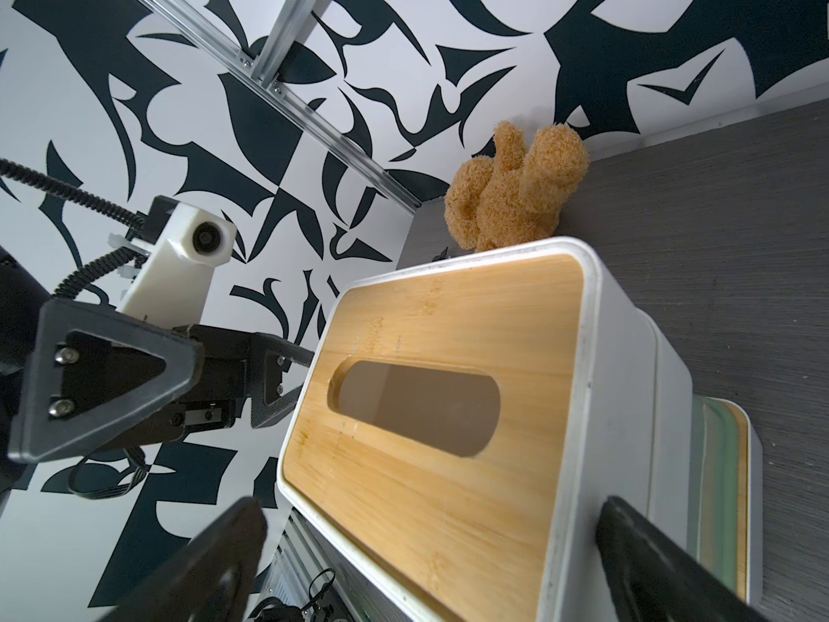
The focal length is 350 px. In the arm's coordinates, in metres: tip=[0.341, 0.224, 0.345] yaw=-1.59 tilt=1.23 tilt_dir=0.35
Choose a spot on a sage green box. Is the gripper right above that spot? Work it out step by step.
Sage green box: pixel (709, 474)
Spot straight below the gripper: (479, 519)
Error right in the image ≈ 0.033 m
Error up in the image ≈ 0.036 m
Image right, in the arm's axes = (cos(yaw), sin(yaw)) = (cos(-1.59), sin(-1.59)) = (-0.019, -1.000)
Image up, in the arm's axes = (-sin(yaw), cos(yaw)) = (1.000, -0.019)
Move = error right * image right + error up * image up = 0.033 * (-0.019, -1.000) + 0.036 * (1.000, -0.019) = (0.035, -0.034) m
New position = tip + move = (0.341, 0.224) + (0.035, -0.034) = (0.376, 0.190) m
Distance to move = sqrt(0.035^2 + (-0.034)^2) = 0.049 m
Lined up (within 0.02 m)? 0.049 >= 0.02, so no
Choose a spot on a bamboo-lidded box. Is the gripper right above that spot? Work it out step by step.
Bamboo-lidded box: pixel (744, 484)
Spot straight below the gripper: (479, 519)
Error right in the image ≈ 0.043 m
Error up in the image ≈ 0.034 m
Image right, in the arm's axes = (cos(yaw), sin(yaw)) = (cos(-1.59), sin(-1.59)) = (-0.019, -1.000)
Image up, in the arm's axes = (-sin(yaw), cos(yaw)) = (1.000, -0.019)
Move = error right * image right + error up * image up = 0.043 * (-0.019, -1.000) + 0.034 * (1.000, -0.019) = (0.033, -0.044) m
New position = tip + move = (0.341, 0.224) + (0.033, -0.044) = (0.374, 0.180) m
Distance to move = sqrt(0.033^2 + (-0.044)^2) = 0.055 m
Lined up (within 0.02 m)? 0.055 >= 0.02, so no
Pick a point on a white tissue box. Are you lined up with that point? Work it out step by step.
White tissue box: pixel (439, 323)
Spot straight below the gripper: (479, 519)
Error right in the image ≈ -0.016 m
Error up in the image ≈ 0.074 m
Image right, in the arm's axes = (cos(yaw), sin(yaw)) = (cos(-1.59), sin(-1.59)) = (-0.019, -1.000)
Image up, in the arm's axes = (-sin(yaw), cos(yaw)) = (1.000, -0.019)
Move = error right * image right + error up * image up = -0.016 * (-0.019, -1.000) + 0.074 * (1.000, -0.019) = (0.074, 0.015) m
New position = tip + move = (0.341, 0.224) + (0.074, 0.015) = (0.415, 0.239) m
Distance to move = sqrt(0.074^2 + 0.015^2) = 0.076 m
Lined up (within 0.02 m)? 0.076 >= 0.02, so no
